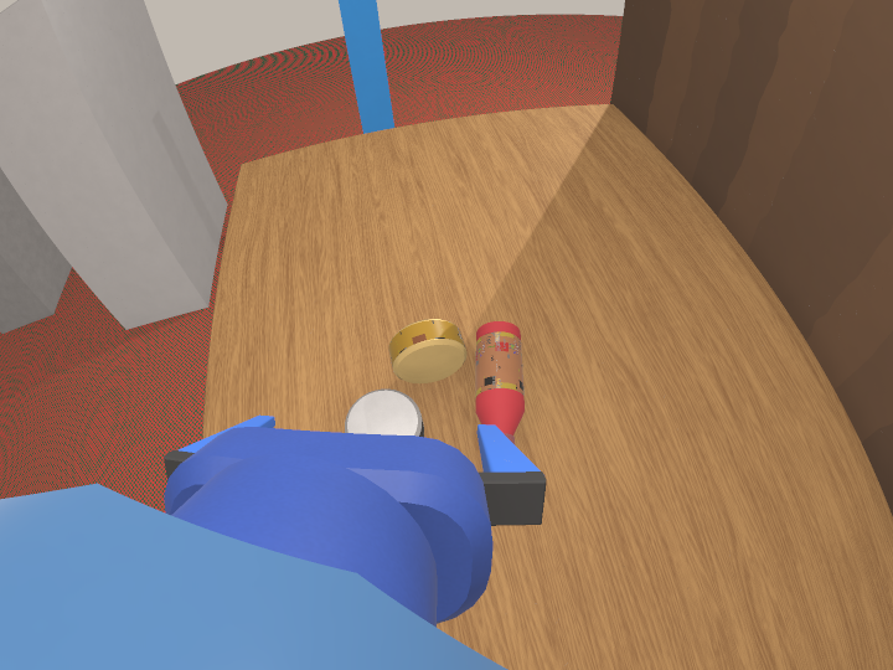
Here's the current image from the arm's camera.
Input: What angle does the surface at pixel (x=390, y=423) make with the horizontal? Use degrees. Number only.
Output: 0
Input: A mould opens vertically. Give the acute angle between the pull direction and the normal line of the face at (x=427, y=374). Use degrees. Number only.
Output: 90
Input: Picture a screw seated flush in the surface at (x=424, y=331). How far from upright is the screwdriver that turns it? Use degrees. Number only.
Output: 1
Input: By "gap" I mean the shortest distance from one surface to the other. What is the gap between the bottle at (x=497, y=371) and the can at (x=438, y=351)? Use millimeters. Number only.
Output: 11
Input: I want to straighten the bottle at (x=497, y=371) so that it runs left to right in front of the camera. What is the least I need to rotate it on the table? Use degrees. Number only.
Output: 88
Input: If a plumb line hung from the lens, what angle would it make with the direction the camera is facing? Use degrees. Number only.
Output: 35
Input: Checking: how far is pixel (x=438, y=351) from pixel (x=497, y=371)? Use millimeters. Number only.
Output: 67
